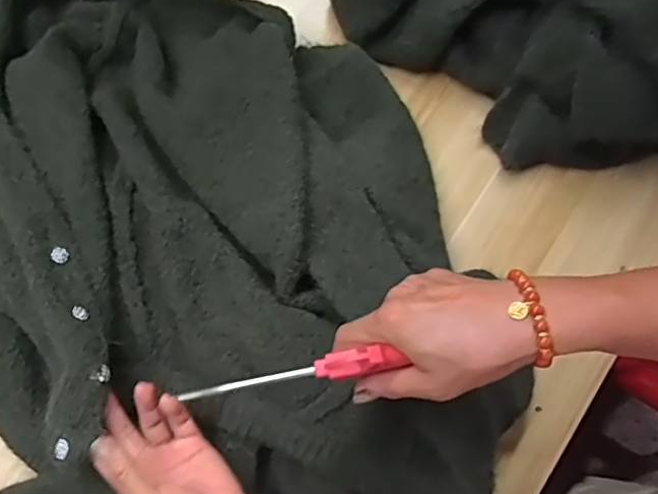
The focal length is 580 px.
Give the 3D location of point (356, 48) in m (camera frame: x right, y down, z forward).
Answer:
(0.024, -0.208, 0.646)

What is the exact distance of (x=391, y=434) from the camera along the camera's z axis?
48.2 cm

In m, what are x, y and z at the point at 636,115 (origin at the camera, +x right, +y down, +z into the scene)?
(0.279, -0.121, 0.621)

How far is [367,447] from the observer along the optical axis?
482 millimetres

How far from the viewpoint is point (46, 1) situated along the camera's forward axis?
574mm

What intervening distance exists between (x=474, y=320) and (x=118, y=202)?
1.090 feet

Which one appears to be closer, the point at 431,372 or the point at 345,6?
the point at 431,372

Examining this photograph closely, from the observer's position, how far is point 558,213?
26.48 inches

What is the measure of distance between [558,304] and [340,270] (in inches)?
7.66

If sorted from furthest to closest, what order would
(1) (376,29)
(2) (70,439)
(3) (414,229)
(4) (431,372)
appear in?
1. (1) (376,29)
2. (3) (414,229)
3. (2) (70,439)
4. (4) (431,372)

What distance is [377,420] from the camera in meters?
0.485

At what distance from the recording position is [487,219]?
64.4cm

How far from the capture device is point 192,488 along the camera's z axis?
417 millimetres

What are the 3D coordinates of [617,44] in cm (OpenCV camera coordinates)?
(25.1, -18.0, 59.5)

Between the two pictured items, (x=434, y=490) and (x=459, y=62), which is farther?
(x=459, y=62)

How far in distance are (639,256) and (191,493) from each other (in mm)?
517

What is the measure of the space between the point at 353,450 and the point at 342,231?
188mm

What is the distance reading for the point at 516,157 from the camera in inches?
26.51

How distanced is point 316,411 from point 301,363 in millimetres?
42

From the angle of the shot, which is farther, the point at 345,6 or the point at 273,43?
the point at 345,6

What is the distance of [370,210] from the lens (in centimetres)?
54.0

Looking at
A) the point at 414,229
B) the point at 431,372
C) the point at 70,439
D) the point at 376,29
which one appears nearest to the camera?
the point at 431,372

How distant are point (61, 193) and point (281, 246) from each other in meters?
0.214
